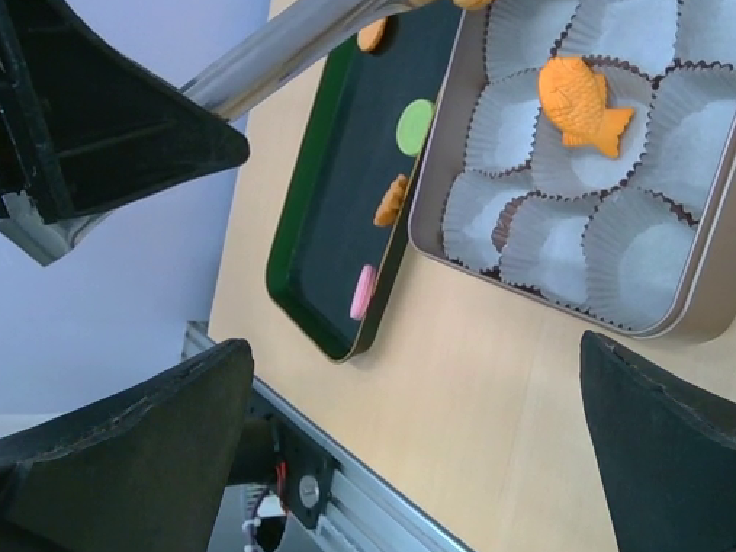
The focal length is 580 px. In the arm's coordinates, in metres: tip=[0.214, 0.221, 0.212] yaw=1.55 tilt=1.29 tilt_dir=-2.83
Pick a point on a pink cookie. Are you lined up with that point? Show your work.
Pink cookie: pixel (368, 278)
Where the gripper would land, going straight down: (719, 383)
Gap right in the image ≈ -0.246 m
Gap up in the image ≈ 0.097 m
Image right, in the arm's axes = (cos(yaw), sin(yaw)) = (cos(1.55), sin(1.55)) = (0.021, 1.000)
Image up, in the arm's axes = (-sin(yaw), cos(yaw)) = (-1.000, 0.021)
Move = gap right × image right + gap up × image up = -0.246 × (0.021, 1.000) + 0.097 × (-1.000, 0.021) = (-0.102, -0.244) m
Target = tip + move = (0.214, 0.221) + (-0.102, -0.244) = (0.112, -0.023) m
Length of the move = √((-0.102)² + (-0.244)²) = 0.264 m
Lined up (within 0.02 m)? 0.264 ≥ 0.02, so no
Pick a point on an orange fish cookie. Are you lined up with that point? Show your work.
Orange fish cookie: pixel (571, 90)
Where the gripper would land, going straight down: (719, 383)
Gap right in the image ≈ -0.036 m
Gap up in the image ≈ 0.153 m
Image right, in the arm's axes = (cos(yaw), sin(yaw)) = (cos(1.55), sin(1.55)) = (0.021, 1.000)
Image up, in the arm's axes = (-sin(yaw), cos(yaw)) = (-1.000, 0.021)
Move = gap right × image right + gap up × image up = -0.036 × (0.021, 1.000) + 0.153 × (-1.000, 0.021) = (-0.154, -0.033) m
Target = tip + move = (0.214, 0.221) + (-0.154, -0.033) = (0.060, 0.188) m
Length of the move = √((-0.154)² + (-0.033)²) = 0.157 m
Lined up (within 0.02 m)? 0.157 ≥ 0.02, so no
